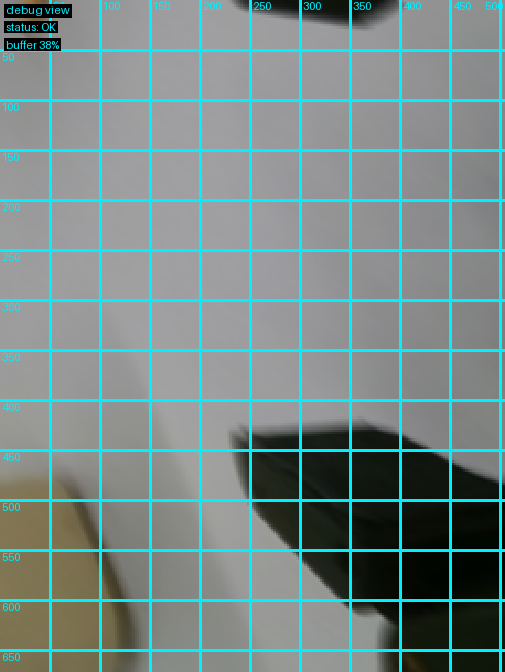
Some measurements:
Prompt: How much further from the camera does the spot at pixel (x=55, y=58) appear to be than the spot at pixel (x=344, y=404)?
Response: approx. 9.7 cm

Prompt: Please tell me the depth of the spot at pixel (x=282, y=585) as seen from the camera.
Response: approx. 20.3 cm

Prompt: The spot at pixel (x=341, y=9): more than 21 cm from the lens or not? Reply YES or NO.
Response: NO

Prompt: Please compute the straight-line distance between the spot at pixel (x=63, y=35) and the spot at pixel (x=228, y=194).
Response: approx. 13.9 cm

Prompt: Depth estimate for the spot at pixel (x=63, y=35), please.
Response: approx. 28.2 cm

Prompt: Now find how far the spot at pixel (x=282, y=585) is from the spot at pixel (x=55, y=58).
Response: approx. 25.0 cm

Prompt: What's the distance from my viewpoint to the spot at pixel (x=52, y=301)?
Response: approx. 28.1 cm

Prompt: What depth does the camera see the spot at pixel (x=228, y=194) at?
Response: approx. 21.8 cm

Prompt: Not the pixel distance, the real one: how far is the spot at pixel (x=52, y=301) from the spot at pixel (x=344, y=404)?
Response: approx. 15.4 cm

